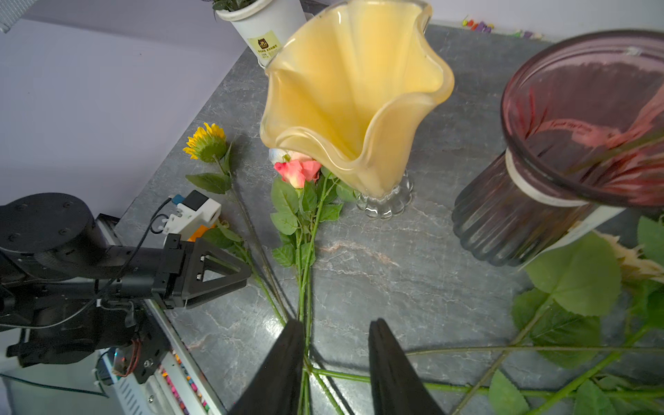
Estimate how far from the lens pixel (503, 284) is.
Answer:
Pixel (503, 284) sits about 284 millimeters away.
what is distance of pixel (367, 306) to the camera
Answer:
Roughly 323 millimeters.
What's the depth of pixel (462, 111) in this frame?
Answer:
Depth: 370 millimeters.
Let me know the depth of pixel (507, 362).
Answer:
About 261 millimeters.
